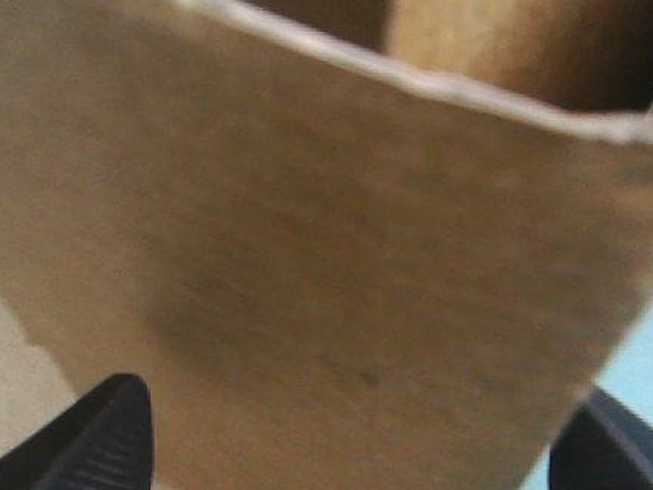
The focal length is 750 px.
> Need depth of point (x=179, y=483) from the camera. No need to be exact.
Around 21 cm.
> How far is point (x=131, y=399) from me, looking through this camera? No need to be exact.
Around 11 cm.
> Tell me which of point (x=3, y=342) and point (x=29, y=471) is more distant from the lens.
Point (x=3, y=342).
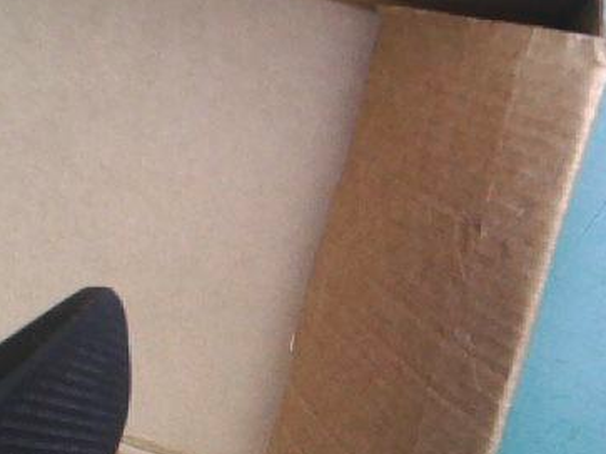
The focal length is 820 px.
> Need depth of point (x=595, y=306) from the camera. No need to be exact.
Around 29 cm.
> How far is point (x=257, y=189) from me, looking through this camera? No need to be exact.
Around 30 cm.
> Tell me which of point (x=478, y=436) and point (x=209, y=117) is more distant from the lens.
Point (x=209, y=117).
